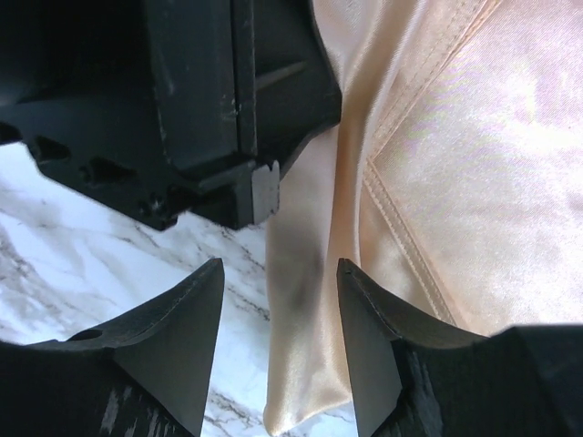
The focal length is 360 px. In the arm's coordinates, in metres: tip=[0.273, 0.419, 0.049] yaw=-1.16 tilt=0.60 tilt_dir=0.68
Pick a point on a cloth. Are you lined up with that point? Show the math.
Cloth: at (444, 184)
Where the gripper would land if lowered straight down: (288, 250)
Error right in the picture ≈ 0.069 m
Error up in the picture ≈ 0.031 m
Picture right, in the arm's axes = (cos(yaw), sin(yaw)) = (cos(-1.16), sin(-1.16)) = (0.399, -0.917)
Picture up, in the arm's axes = (-sin(yaw), cos(yaw)) = (0.917, 0.399)
Move = error right * picture right + error up * picture up = 0.069 * (0.399, -0.917) + 0.031 * (0.917, 0.399) = (0.056, -0.051) m
Target = tip + move = (0.273, 0.419) + (0.056, -0.051) = (0.329, 0.368) m
Distance to move = sqrt(0.056^2 + (-0.051)^2) = 0.076 m
Lined up (within 0.02 m)? 0.076 >= 0.02, so no
